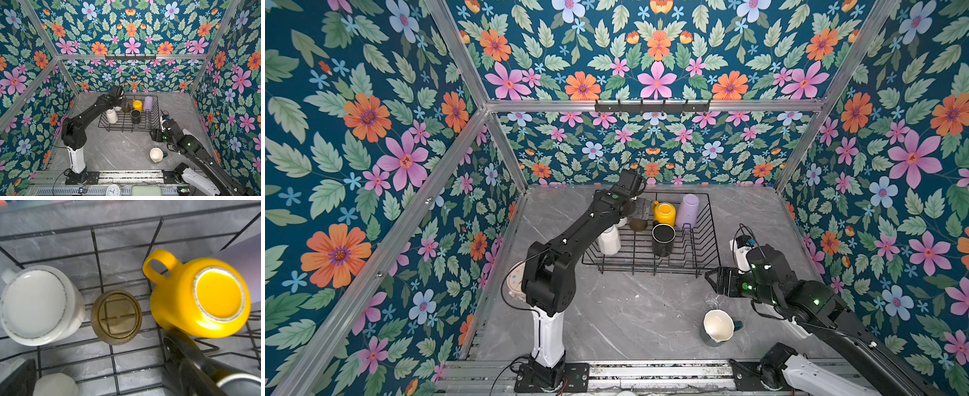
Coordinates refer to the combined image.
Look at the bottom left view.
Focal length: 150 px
How far apart are the jaw tips and the yellow mug at (199, 296), in cm? Number only. 11.1
How far left or right should I steer the arm to line up with the upturned white mug at (38, 306), in cm? Number only. Positive means right. -7.3
How much approach distance remains between the fingertips and the upturned white mug at (38, 306), in cm? Number only. 7.3
